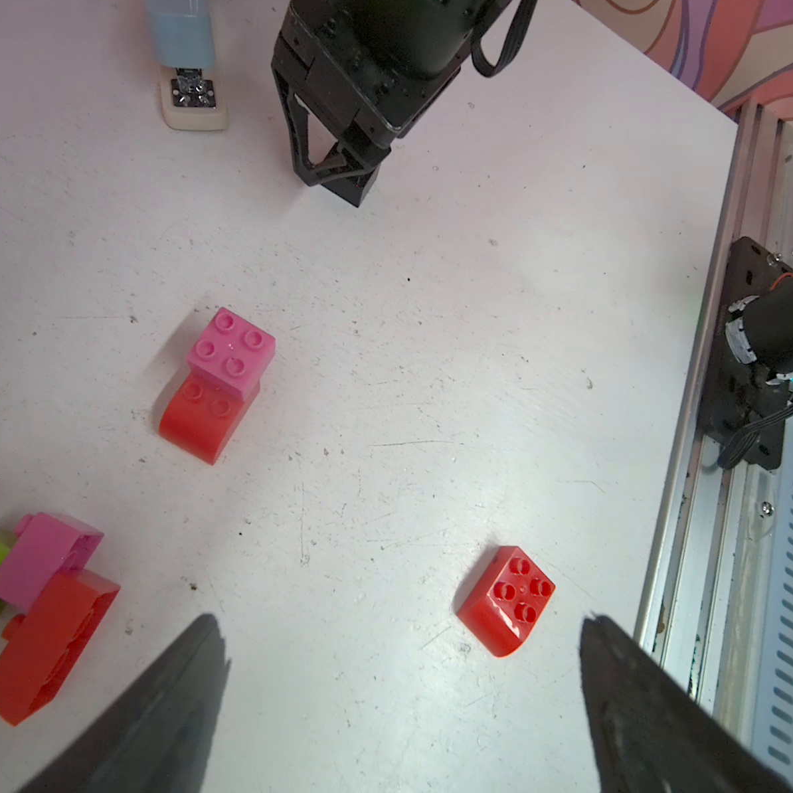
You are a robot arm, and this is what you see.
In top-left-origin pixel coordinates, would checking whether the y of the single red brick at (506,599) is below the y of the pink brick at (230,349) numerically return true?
No.
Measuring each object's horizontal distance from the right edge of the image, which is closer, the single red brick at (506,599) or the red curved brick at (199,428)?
The single red brick.
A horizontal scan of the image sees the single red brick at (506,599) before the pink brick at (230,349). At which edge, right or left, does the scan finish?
Left.
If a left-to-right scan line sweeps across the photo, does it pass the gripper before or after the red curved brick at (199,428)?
After.
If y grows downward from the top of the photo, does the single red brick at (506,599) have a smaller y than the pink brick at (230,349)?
No.
